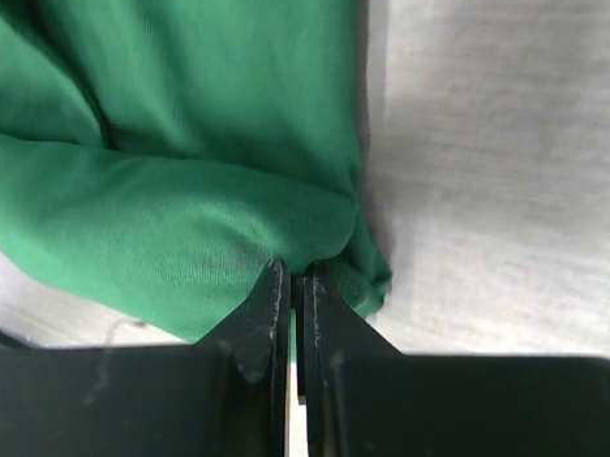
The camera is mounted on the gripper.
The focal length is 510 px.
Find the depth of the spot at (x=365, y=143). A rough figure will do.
Approx. 16 centimeters
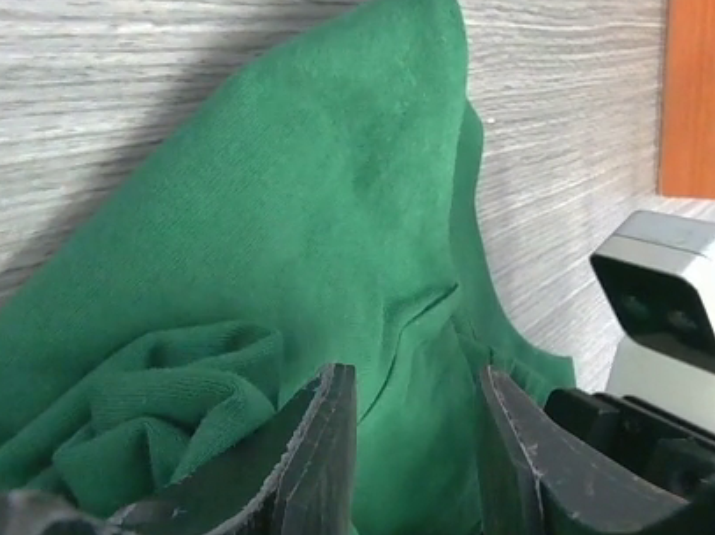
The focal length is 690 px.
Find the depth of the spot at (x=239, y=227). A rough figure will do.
Approx. 15 centimeters
